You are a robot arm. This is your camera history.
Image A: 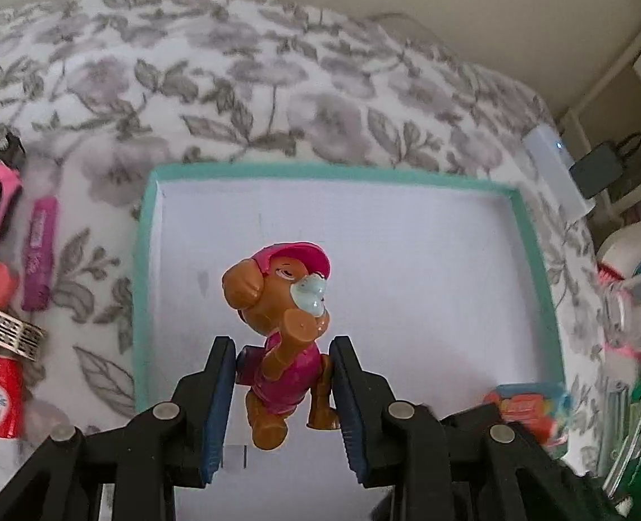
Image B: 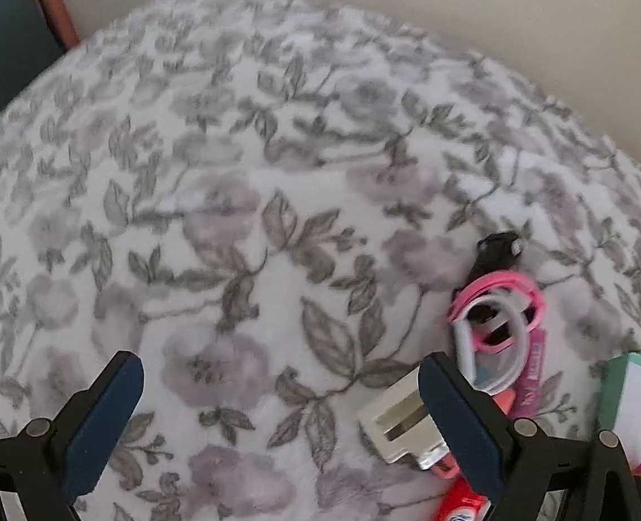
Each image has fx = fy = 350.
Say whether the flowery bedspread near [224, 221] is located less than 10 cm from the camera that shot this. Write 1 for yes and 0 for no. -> 0
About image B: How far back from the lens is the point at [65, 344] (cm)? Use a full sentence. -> From where the picture was taken, the point at [65, 344] is about 20.6 cm away.
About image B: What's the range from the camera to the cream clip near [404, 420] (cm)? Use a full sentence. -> In camera coordinates, the cream clip near [404, 420] has a depth of 17.6 cm.
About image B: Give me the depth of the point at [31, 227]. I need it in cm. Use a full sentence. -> Measured from the camera, the point at [31, 227] is 25.0 cm away.
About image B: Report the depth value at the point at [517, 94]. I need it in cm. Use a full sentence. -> The camera sees the point at [517, 94] at a depth of 32.9 cm.
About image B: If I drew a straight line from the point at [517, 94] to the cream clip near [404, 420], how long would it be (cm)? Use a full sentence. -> The cream clip near [404, 420] lies at a distance from the point at [517, 94] of about 37.5 cm.
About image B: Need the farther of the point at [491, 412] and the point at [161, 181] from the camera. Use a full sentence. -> When the point at [491, 412] and the point at [161, 181] are compared by camera distance, the farther is the point at [161, 181].
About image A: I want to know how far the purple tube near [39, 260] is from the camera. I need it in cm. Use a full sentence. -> The purple tube near [39, 260] lies at roughly 16.5 cm from the camera.
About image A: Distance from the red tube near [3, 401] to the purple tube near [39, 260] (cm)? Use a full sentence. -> The real-world distance between the purple tube near [39, 260] and the red tube near [3, 401] is approximately 9.4 cm.
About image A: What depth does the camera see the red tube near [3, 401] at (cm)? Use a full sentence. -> The photo places the red tube near [3, 401] at a depth of 12.4 cm.
